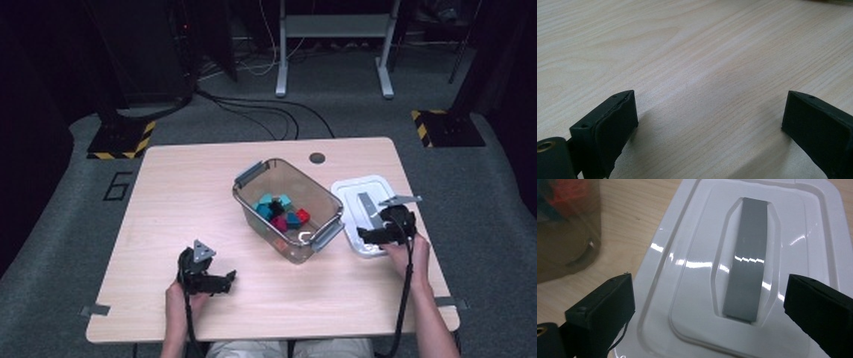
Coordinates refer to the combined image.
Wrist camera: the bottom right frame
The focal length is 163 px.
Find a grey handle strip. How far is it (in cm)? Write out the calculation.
Location: (751, 257)
Endpoints: (734, 258), (763, 263)
Apparent span = √((763 - 734)² + (263 - 258)²) = 29 px
True span ≈ 2.4 cm
Depth = focal length × true span / apparent span = 163 × 2.4 / 29 = 13.5 cm
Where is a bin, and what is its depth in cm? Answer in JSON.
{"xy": [567, 231], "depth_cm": 16.7}
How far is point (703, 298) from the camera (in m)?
0.125
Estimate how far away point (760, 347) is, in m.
0.109
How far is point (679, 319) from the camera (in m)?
0.119
